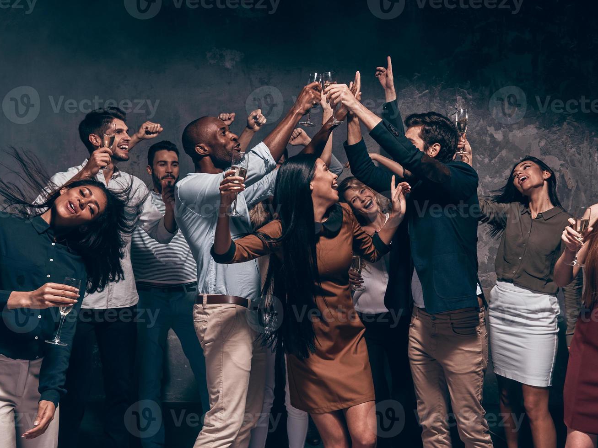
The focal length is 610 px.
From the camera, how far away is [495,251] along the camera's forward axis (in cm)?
464

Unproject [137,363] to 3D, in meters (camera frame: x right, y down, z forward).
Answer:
(-1.10, 0.95, 4.13)

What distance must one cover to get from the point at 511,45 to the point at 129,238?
3144mm

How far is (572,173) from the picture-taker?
4585 mm

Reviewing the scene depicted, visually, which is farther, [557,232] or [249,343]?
[557,232]

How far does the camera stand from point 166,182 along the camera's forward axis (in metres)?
3.85

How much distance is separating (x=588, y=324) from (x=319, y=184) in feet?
4.09

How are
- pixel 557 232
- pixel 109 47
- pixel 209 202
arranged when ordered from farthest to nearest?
pixel 109 47
pixel 557 232
pixel 209 202

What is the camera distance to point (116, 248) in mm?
2701

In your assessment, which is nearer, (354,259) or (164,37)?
(354,259)

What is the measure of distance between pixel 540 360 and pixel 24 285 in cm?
264

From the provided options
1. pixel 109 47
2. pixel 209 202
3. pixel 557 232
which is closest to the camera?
pixel 209 202

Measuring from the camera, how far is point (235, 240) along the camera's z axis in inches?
99.0

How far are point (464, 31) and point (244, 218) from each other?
2687 mm

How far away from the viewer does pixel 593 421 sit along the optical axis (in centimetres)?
238

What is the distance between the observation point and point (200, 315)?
111 inches

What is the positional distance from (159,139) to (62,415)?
85.3 inches

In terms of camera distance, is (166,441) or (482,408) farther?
(166,441)

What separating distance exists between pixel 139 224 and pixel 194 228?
30.9 inches

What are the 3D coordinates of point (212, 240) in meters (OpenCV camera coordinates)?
(-0.41, 0.08, 2.87)

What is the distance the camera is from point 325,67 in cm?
458

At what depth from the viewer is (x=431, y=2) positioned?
4.58 metres

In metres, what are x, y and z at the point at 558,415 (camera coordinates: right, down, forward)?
(1.72, 1.27, 4.02)
